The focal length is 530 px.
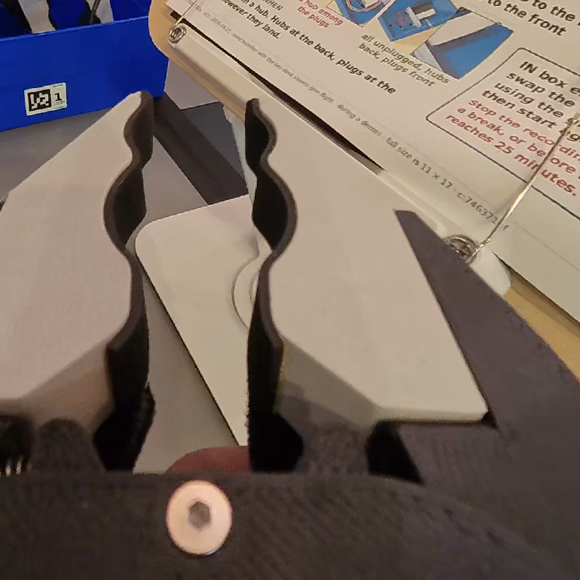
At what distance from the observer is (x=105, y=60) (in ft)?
1.493

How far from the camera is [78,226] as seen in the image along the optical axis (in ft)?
0.276

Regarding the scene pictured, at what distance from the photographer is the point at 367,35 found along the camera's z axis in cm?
24.5

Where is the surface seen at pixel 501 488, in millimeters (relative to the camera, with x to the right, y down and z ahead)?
(21, 19, 68)

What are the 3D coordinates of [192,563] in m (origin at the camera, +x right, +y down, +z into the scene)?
(-0.009, 0.023, 0.054)

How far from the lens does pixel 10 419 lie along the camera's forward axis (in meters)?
0.063

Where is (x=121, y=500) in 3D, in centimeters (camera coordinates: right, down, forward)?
(-1.7, 1.9, 5.6)

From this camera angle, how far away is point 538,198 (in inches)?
7.69

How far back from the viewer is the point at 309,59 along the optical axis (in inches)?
9.73

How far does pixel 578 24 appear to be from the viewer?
212mm

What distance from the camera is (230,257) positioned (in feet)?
1.352

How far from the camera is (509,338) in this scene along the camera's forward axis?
0.270 feet
